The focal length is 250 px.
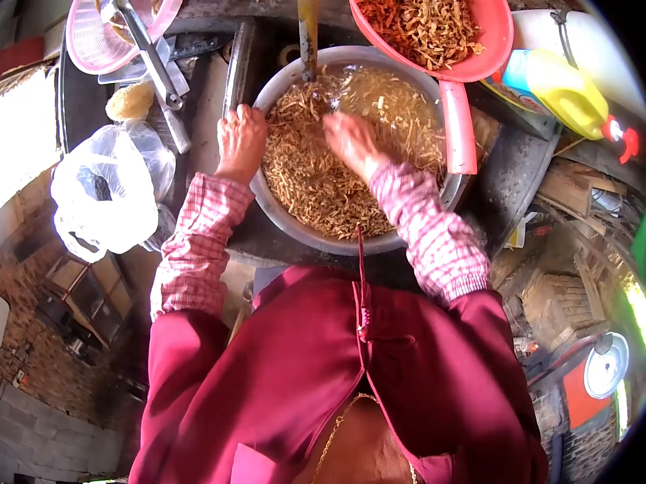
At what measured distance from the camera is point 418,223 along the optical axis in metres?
0.322

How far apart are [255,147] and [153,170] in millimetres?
238

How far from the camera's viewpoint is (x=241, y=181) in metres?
0.340

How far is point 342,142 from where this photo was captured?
0.375 metres

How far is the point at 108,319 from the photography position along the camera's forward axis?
1.254 metres

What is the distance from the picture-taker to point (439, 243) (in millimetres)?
290

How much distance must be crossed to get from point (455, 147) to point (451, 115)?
0.037 m

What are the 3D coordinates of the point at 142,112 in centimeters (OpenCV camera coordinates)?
(-35.1, -26.9, 35.3)

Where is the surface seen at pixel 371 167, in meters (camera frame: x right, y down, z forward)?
(0.076, -0.114, 0.369)

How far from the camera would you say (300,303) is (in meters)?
0.266

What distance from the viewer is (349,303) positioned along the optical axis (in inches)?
10.14

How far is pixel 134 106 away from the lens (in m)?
0.323

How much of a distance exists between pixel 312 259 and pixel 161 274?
0.323m

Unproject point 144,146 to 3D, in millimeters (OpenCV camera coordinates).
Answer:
(-343, -194, 372)

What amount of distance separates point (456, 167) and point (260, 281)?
1.430 feet

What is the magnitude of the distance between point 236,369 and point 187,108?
0.474 m

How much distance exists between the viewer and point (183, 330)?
0.242 meters
